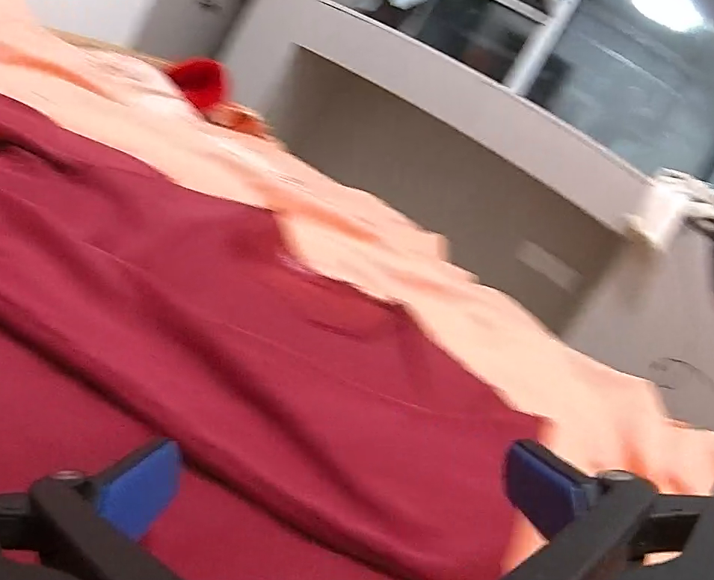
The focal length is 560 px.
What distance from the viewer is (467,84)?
5.687 feet

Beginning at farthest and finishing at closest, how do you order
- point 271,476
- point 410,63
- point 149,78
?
point 410,63
point 149,78
point 271,476

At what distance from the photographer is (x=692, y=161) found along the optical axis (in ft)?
7.28

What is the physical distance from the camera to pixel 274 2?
1929 millimetres

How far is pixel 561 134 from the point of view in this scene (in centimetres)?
164.6

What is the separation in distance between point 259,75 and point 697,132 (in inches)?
78.20

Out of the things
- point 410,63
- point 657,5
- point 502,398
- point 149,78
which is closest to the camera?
point 502,398

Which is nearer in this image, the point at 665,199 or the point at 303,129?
the point at 665,199

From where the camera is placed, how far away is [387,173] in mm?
2381

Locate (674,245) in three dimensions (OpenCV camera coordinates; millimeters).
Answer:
(1001, -149, 1541)

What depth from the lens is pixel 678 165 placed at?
224.4 cm

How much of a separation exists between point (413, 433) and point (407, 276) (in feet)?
0.94

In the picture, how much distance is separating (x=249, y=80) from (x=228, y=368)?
77.38 inches

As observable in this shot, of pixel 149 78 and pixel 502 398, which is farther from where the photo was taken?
pixel 149 78

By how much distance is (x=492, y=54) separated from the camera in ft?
7.88

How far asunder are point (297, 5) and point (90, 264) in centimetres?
194.6

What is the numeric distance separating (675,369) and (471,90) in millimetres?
1130

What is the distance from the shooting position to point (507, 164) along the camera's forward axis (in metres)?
2.21

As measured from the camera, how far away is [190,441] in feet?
0.67

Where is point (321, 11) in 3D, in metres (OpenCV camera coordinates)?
(-0.124, -1.034, 1.873)

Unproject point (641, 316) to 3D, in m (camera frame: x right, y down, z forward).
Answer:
(0.905, 0.077, 1.603)

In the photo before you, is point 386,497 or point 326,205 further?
point 326,205

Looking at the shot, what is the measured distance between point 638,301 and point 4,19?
1766 millimetres
